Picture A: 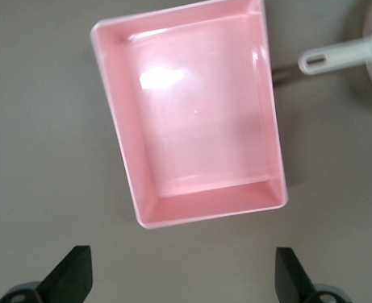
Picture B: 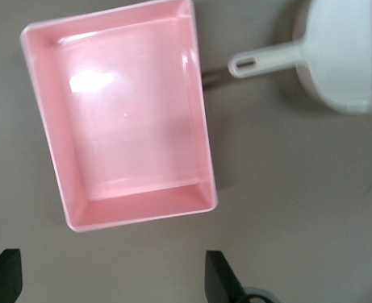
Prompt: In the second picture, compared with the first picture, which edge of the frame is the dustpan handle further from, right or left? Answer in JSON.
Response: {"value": "right"}

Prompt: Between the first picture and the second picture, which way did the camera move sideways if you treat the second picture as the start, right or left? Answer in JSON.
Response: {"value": "left"}

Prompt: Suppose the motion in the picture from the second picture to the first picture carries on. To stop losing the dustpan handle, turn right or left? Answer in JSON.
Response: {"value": "right"}

